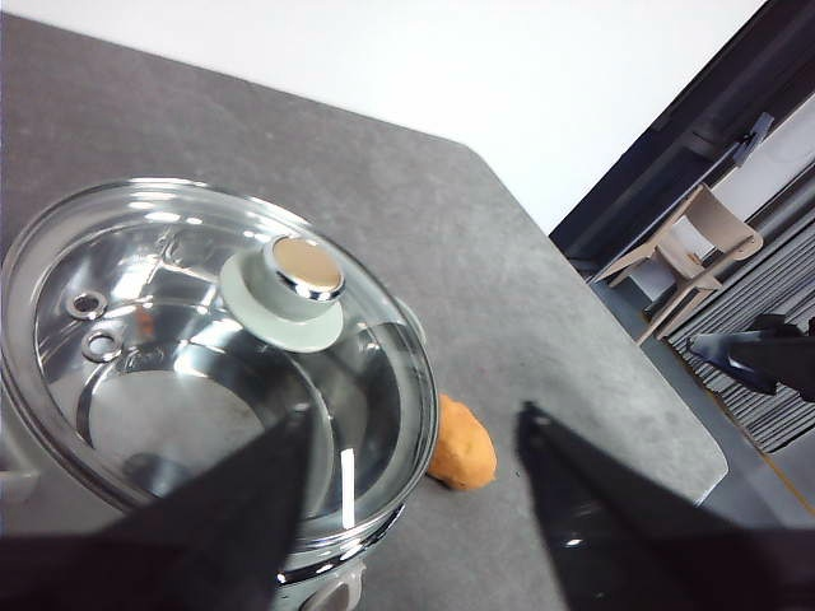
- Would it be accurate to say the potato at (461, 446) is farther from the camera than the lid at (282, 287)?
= yes
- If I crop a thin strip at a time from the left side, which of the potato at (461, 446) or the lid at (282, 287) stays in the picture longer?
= the potato
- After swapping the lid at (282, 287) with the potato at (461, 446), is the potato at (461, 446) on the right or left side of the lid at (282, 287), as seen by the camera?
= left
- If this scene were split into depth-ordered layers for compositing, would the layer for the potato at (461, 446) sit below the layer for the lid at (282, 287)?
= yes
